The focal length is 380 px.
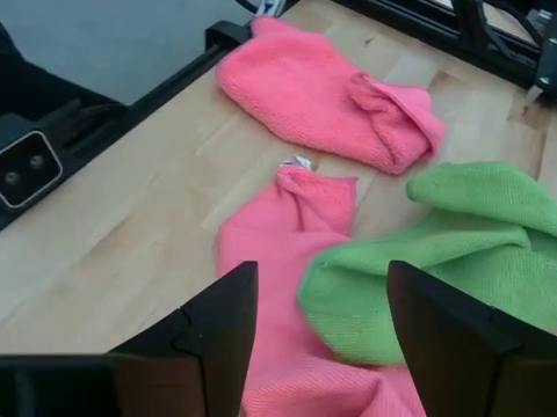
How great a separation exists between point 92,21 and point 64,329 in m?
1.777

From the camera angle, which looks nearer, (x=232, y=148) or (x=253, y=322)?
(x=253, y=322)

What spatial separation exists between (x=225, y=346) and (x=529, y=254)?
23.7 centimetres

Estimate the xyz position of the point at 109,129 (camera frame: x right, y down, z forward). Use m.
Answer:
(-0.141, -0.067, 0.322)

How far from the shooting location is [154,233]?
27.3 cm

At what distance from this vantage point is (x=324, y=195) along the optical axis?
0.996ft

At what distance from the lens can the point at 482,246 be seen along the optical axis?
0.792 feet

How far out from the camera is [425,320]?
8.1cm

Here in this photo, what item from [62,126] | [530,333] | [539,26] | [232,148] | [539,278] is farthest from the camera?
[539,26]

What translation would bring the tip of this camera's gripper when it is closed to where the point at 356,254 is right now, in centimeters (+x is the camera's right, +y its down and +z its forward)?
(3.6, 1.1, 13.7)

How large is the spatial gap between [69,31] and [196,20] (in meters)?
0.533

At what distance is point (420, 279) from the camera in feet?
0.295

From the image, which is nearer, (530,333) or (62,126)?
(530,333)

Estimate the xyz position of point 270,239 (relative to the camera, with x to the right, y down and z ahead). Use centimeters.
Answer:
(-0.5, 2.2, 26.6)

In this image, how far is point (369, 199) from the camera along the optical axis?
1.033 ft

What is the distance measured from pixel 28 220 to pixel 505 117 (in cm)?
45.9

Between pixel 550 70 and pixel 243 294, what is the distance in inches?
19.87

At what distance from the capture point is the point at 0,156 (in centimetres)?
23.2

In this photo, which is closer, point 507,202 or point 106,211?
point 507,202

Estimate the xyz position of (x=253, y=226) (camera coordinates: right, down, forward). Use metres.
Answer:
(-0.018, 0.013, 0.276)

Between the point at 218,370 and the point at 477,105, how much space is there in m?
0.438

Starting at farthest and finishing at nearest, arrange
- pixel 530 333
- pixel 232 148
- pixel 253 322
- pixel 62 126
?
pixel 232 148 → pixel 62 126 → pixel 253 322 → pixel 530 333

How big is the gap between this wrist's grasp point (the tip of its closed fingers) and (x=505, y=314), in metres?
0.048

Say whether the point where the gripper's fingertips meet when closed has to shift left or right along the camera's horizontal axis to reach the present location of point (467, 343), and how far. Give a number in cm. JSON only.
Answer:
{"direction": "right", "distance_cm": 1.9}

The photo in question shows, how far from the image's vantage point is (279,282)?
246 mm

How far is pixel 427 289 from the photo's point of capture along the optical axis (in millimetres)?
84

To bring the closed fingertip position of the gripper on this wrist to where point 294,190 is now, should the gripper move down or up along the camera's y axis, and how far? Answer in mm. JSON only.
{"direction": "up", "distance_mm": 33}
